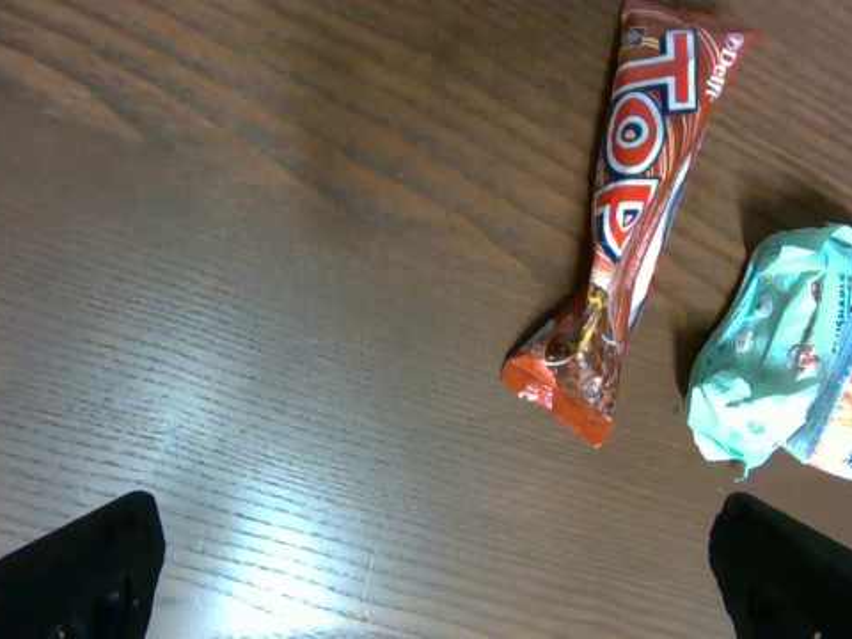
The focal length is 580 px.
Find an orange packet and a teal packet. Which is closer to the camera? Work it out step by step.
Orange packet: at (682, 47), depth ≈ 21.5 cm
Teal packet: at (760, 371), depth ≈ 24.1 cm
Depths: 21.5 < 24.1
Answer: orange packet
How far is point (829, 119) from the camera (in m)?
0.263
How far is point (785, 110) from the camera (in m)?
0.258
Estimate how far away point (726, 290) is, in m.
0.271
